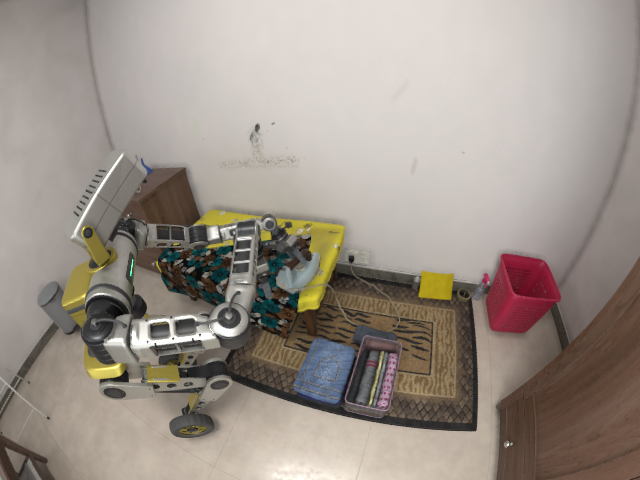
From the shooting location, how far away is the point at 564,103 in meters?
0.673

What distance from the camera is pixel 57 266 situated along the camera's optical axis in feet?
4.232

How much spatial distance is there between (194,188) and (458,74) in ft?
5.690

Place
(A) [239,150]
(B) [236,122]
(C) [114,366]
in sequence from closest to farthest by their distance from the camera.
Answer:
1. (C) [114,366]
2. (B) [236,122]
3. (A) [239,150]

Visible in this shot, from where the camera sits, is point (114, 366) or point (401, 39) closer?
point (114, 366)

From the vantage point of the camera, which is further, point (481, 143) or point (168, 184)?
point (168, 184)

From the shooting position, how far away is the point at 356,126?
111.7 cm

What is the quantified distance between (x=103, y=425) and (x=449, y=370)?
192.3 cm

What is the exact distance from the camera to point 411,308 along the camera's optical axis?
1.434 metres

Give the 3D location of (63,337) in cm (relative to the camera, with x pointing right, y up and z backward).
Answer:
(-201.9, -76.7, -120.4)

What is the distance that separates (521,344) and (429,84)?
1.491 metres

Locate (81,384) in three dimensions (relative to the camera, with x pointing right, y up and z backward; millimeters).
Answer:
(-1531, -928, -958)

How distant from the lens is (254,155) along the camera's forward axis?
4.504ft

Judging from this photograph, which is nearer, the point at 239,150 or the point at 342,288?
the point at 239,150

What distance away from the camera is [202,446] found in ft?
2.749

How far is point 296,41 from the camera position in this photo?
0.926 m

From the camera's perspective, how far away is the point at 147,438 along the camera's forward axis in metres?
0.814

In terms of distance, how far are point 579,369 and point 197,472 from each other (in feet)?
4.997

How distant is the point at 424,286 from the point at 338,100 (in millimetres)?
1153

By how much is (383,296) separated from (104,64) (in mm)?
2706

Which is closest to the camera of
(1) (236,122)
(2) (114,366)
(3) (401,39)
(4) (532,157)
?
(2) (114,366)

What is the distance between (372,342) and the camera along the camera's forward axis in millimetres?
1113

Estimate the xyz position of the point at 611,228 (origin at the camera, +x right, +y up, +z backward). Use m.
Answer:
(1.566, 0.062, -0.741)
